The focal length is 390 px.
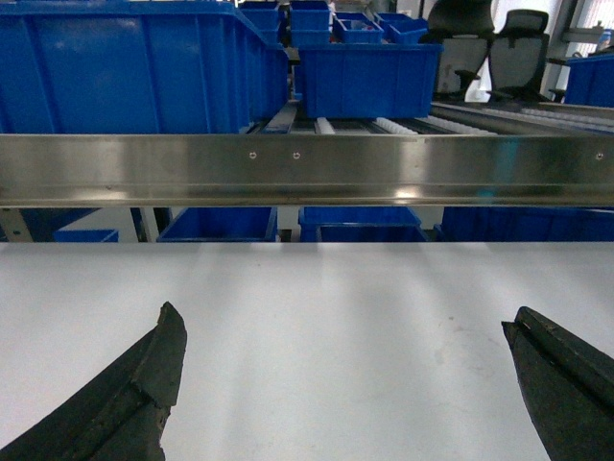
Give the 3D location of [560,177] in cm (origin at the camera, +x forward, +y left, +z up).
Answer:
(54.4, -34.4, 8.7)

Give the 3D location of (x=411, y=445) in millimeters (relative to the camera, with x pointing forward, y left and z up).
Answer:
(333, -81, -178)

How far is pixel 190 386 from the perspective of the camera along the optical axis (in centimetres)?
37.9

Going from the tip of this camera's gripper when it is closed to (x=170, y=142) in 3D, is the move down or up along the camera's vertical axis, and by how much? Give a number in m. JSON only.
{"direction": "up", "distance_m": 0.145}

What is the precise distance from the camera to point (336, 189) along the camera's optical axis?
0.535 metres

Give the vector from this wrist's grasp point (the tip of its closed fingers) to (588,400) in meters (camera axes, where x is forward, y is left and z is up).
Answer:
(-0.029, -0.041, -0.007)

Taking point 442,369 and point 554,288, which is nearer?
point 442,369

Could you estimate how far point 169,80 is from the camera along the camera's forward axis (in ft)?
1.556

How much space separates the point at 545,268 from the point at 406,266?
0.208 m

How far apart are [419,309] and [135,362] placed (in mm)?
444

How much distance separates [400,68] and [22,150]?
797mm

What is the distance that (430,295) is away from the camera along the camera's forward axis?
0.514 metres

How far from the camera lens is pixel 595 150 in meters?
0.528

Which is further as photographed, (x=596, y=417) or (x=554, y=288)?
(x=554, y=288)

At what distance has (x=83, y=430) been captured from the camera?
6.9 cm

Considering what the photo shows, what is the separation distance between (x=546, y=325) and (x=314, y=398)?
311 mm

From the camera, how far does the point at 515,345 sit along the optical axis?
10.0cm

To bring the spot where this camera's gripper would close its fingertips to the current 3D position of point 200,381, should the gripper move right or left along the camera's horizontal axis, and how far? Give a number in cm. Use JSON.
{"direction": "left", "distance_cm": 12.5}

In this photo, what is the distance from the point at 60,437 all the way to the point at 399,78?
1.019 metres

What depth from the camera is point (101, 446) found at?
73 mm

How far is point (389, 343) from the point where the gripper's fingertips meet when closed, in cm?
35.7

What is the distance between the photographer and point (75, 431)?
0.068 meters

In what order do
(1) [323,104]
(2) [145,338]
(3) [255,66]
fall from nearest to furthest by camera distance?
(2) [145,338] → (3) [255,66] → (1) [323,104]

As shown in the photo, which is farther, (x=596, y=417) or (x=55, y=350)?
(x=55, y=350)

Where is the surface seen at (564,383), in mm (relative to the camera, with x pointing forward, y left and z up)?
(78, -50, -30)

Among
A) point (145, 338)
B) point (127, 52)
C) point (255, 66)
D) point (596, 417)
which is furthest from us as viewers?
point (255, 66)

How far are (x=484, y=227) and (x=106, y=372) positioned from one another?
992 millimetres
